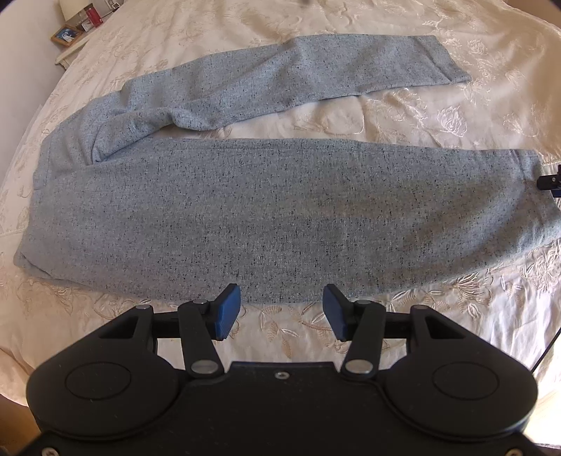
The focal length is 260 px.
Depth of the surface at <236, 30> from the viewer?
Approximately 442 mm
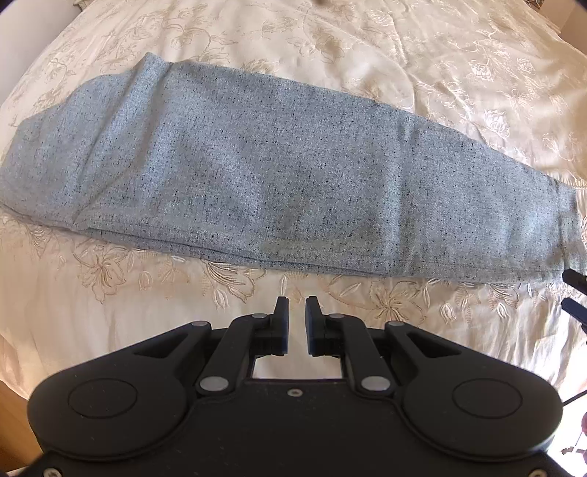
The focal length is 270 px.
Depth of the surface at <255, 311> from the viewer?
Approximately 217 mm
